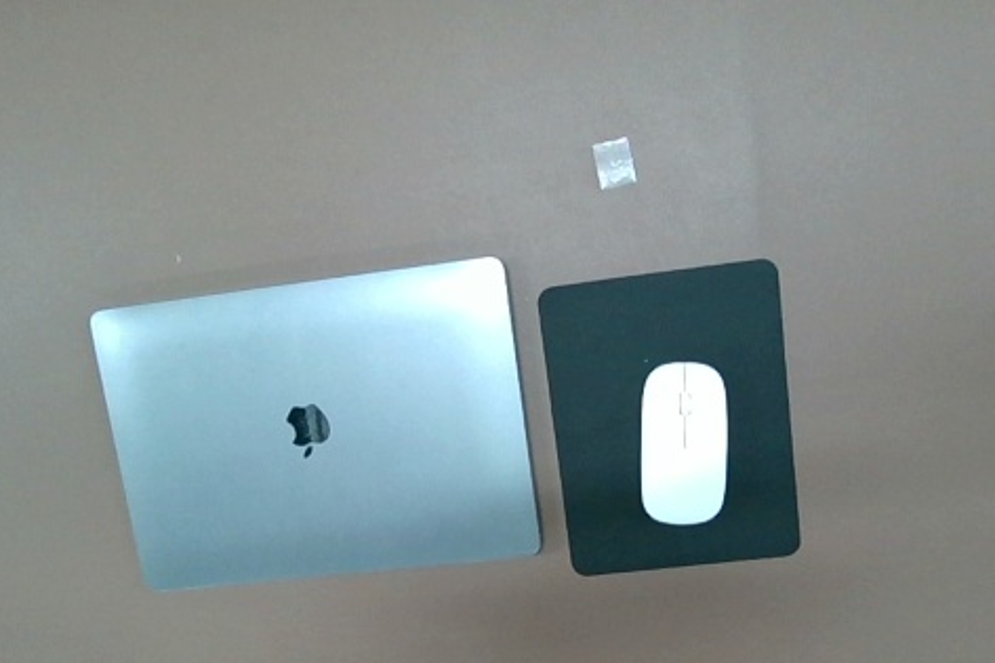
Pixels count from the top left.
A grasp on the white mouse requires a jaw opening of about 5.8 cm.
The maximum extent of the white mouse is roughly 11.5 cm.
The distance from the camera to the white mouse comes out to 57.0 cm.
